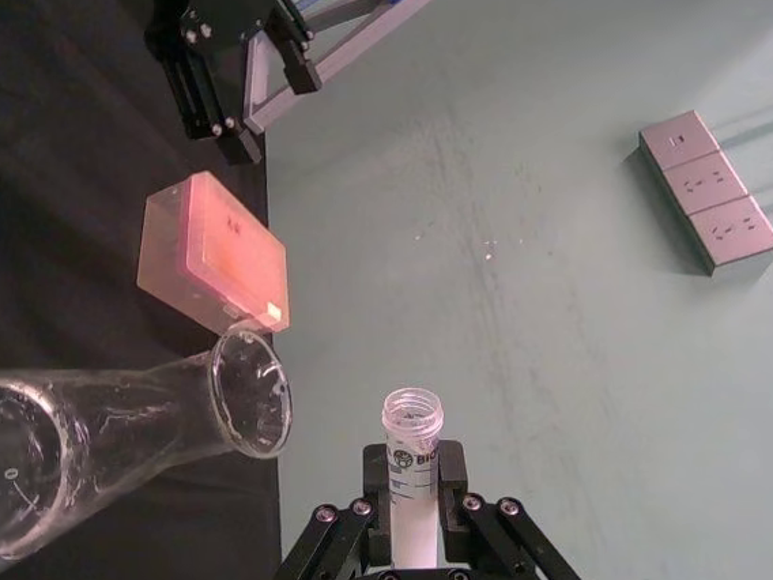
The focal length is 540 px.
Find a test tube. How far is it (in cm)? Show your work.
Pixel: (413, 417)
Edge pixels: (389, 478), (437, 478)
Size in pixels = 437 - 389 = 48 px
Actual size ≈ 1.3 cm
Depth = focal length * actual size / size in pixels = 540 * 1.3 / 48 = 14.6 cm
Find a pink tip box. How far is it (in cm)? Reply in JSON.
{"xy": [210, 260], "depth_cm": 35.9}
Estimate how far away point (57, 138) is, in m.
0.33
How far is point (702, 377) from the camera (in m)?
0.68
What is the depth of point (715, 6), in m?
0.92
